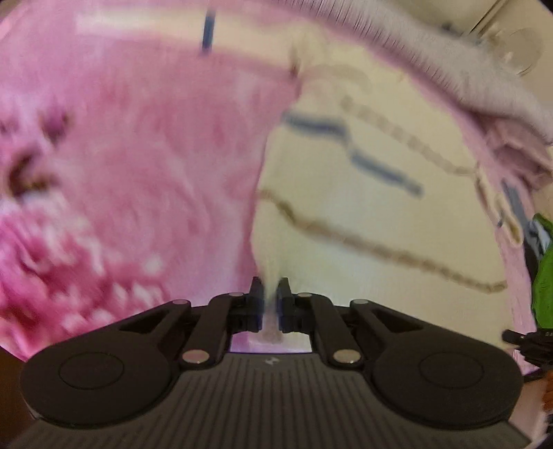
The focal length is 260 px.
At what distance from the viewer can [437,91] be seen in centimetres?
57.2

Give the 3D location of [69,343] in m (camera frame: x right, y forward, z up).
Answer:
(-0.060, 0.053, -0.035)

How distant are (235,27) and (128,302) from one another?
41.8 cm

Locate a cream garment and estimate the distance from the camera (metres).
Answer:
[345,207], 0.228 metres

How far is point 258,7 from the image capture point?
1.301 feet

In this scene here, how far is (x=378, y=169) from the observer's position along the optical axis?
0.909ft

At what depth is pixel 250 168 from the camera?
0.218m

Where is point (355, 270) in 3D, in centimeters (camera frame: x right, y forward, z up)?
(6.8, 20.2, -3.7)

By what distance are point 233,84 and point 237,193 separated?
5.82 inches

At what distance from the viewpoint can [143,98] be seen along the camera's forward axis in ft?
0.687

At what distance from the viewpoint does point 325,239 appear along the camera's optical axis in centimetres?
20.5

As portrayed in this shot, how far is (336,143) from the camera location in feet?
0.871

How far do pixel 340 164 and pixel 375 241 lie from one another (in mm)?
86

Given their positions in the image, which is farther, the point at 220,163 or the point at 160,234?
the point at 220,163

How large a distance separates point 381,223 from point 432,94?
564 millimetres

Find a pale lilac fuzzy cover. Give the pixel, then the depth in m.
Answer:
[449,69], 0.542 m

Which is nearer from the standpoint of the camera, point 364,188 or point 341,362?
point 341,362

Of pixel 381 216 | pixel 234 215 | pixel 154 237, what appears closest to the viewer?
pixel 154 237

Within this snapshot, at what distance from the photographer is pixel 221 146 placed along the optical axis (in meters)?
0.218

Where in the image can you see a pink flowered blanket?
[138, 155]
